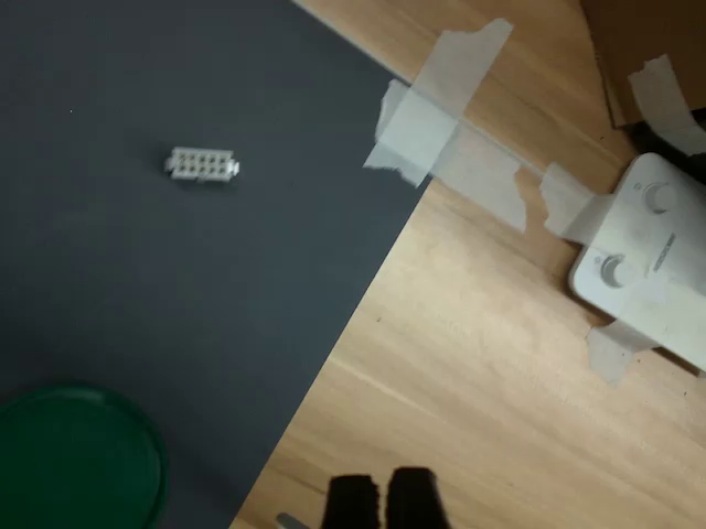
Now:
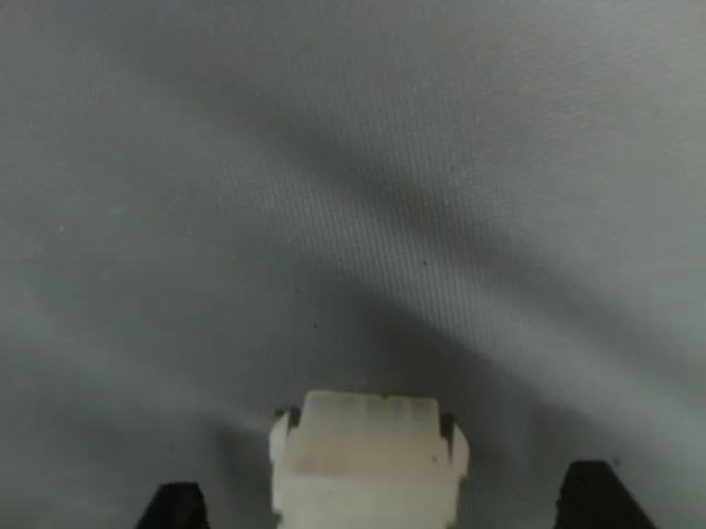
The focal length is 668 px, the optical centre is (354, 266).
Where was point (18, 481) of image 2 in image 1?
[44, 204]
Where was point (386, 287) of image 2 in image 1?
[201, 117]
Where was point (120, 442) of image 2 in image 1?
[94, 183]
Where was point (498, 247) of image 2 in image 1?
[239, 103]
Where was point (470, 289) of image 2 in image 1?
[231, 118]
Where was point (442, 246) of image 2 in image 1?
[220, 102]
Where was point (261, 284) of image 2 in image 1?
[156, 115]
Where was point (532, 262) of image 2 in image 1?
[250, 109]
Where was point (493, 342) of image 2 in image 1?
[240, 138]
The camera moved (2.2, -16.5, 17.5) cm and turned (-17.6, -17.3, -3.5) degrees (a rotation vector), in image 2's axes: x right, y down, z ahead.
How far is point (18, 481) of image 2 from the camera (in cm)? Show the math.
Same point in image 1: (44, 204)
Lens distortion: small
Corrected for the turn = (44, 204) rotated by (17.6, 17.3, 3.5) degrees = (262, -15)
Parallax in y = -15 - 481 = -496 px
Pixels from centre = -15 - 266 = -281 px
Depth = (focal length * move down - pixels from centre * move ahead) / parallax = (668 * (-16.5) - (-281) * 17.5) / (-496) = (-11022 - (-4917.5)) / (-496) = -6104.5 / (-496) = 12.3 cm
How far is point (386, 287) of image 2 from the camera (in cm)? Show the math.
Same point in image 1: (201, 117)
Lens distortion: small
Corrected for the turn = (201, 117) rotated by (17.6, 17.3, 3.5) degrees = (418, -121)
Parallax in y = -121 - 287 = -408 px
Pixels from centre = -121 - 266 = -387 px
Depth = (focal length * move down - pixels from centre * move ahead) / parallax = (668 * (-16.5) - (-387) * 17.5) / (-408) = (-11022 - (-6772.5)) / (-408) = -4249.5 / (-408) = 10.4 cm
